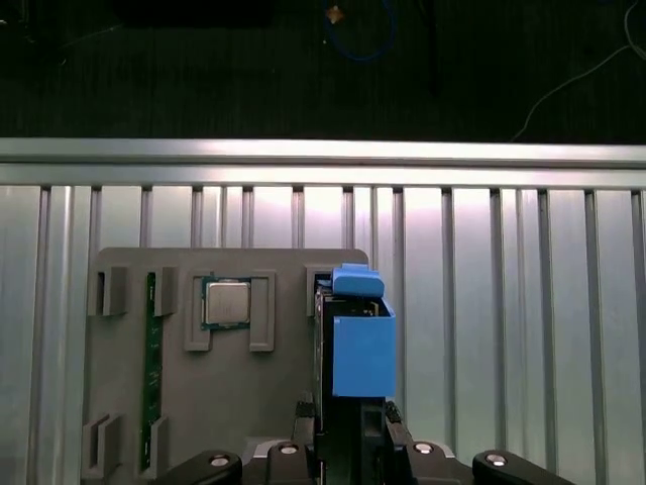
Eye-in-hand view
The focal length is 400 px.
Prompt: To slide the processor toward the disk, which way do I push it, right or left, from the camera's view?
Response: Right

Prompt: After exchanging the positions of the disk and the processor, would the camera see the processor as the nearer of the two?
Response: Yes

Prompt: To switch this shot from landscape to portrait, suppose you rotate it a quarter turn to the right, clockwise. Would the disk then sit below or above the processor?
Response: Below

